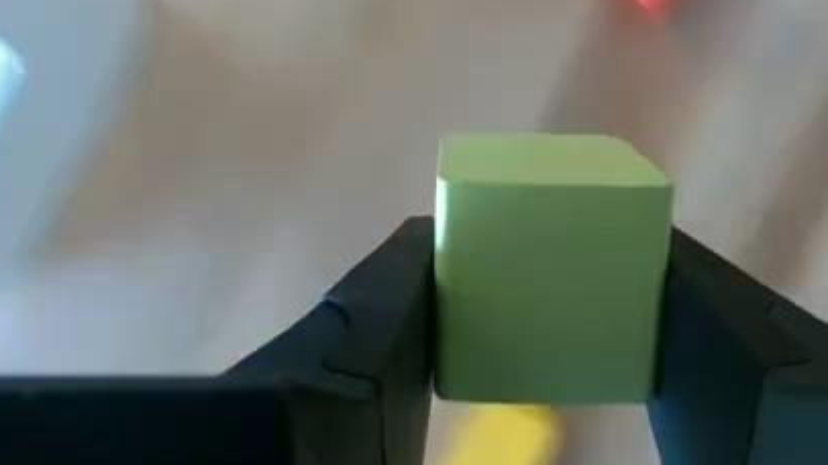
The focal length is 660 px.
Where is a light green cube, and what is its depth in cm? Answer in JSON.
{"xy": [549, 264], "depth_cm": 8.2}
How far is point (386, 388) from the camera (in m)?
0.064
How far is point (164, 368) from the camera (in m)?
0.218
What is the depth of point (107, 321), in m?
0.223
